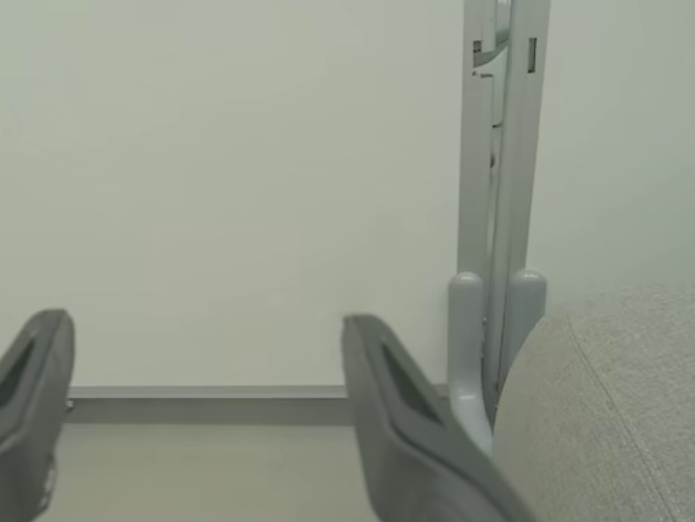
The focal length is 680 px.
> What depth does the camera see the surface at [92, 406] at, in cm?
98.4 centimeters
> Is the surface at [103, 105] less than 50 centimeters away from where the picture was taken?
no
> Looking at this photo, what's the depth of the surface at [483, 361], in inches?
35.2 inches
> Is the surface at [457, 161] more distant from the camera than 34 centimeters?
yes
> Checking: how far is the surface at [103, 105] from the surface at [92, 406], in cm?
48.1 centimeters
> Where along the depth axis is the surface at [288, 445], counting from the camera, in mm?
910 millimeters
